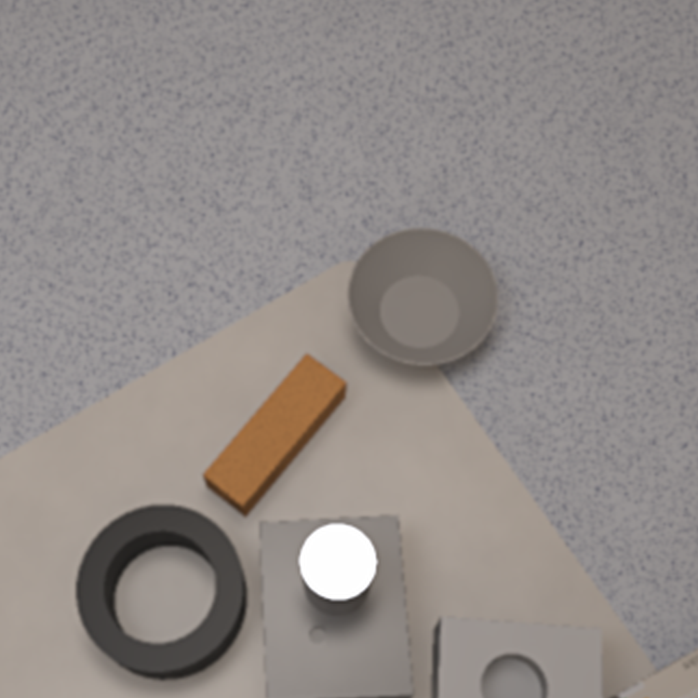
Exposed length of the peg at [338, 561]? 66 mm.
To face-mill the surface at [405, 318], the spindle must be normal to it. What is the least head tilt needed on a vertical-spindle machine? 0 degrees.
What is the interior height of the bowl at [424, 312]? 30 mm.
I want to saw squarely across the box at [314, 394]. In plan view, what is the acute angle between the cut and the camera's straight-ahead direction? 52 degrees.
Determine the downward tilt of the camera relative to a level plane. 68 degrees.
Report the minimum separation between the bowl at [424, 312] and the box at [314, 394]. 33 mm.
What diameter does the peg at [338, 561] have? 45 mm.
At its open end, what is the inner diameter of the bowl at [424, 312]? 110 mm.
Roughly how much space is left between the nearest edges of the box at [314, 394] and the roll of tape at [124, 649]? 23 mm.
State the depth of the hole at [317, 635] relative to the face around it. 4 mm.
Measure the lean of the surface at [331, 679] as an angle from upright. 90 degrees.
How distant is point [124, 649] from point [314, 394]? 224 mm.
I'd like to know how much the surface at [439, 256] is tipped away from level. 50 degrees.
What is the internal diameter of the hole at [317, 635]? 11 mm.
